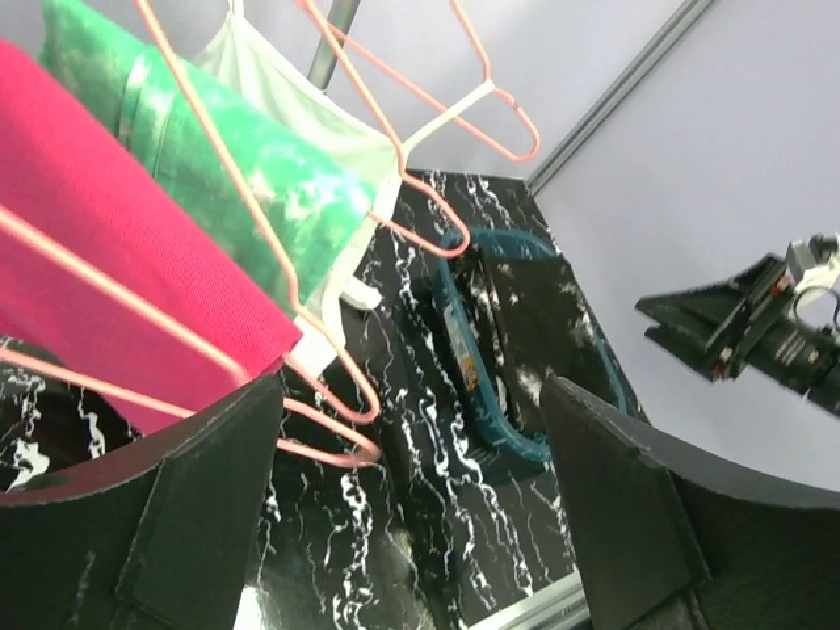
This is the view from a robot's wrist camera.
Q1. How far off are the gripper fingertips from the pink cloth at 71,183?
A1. 23.2cm.

